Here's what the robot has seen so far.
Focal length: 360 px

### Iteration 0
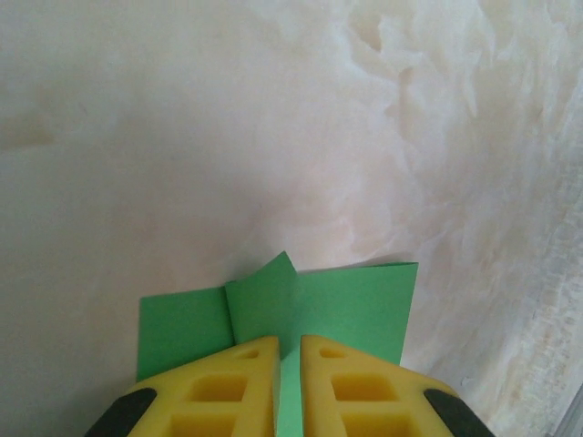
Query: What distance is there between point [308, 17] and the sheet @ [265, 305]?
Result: I get 6.9 cm.

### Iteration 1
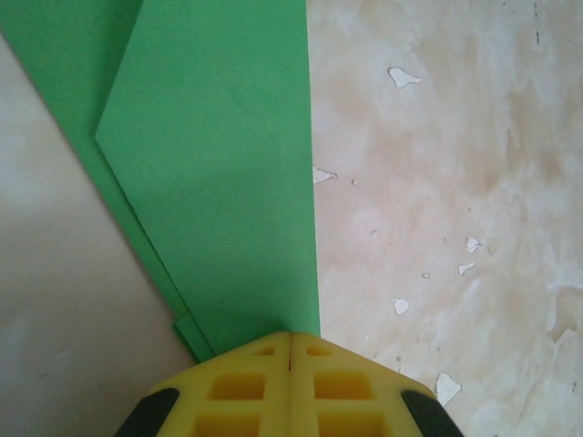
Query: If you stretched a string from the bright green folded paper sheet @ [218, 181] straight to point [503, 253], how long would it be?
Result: I'd say 13.8 cm.
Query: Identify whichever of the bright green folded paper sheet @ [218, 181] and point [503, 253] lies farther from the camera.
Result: Farther: point [503, 253]
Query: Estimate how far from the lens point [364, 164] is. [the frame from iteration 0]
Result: Looks like 10.6 cm.
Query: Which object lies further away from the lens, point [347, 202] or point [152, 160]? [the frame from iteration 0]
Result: That would be point [347, 202].
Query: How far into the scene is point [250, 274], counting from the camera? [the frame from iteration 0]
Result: Maybe 8.5 cm.
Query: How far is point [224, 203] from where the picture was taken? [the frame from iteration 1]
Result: Point [224, 203] sits about 8.1 cm away.
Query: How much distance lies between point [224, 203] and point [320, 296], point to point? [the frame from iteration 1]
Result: Somewhere around 4.1 cm.
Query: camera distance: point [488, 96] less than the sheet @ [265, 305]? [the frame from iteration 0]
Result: no
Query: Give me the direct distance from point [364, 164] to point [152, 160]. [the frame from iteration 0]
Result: Looks like 6.3 cm.
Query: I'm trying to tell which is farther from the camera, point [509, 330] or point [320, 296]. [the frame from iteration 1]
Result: Point [509, 330] is the more distant one.
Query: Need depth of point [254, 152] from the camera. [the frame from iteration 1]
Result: Its depth is about 8.4 cm.
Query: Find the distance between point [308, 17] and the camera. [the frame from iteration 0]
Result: It's 8.3 cm away.
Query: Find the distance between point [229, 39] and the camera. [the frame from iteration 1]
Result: 7.8 cm from the camera.
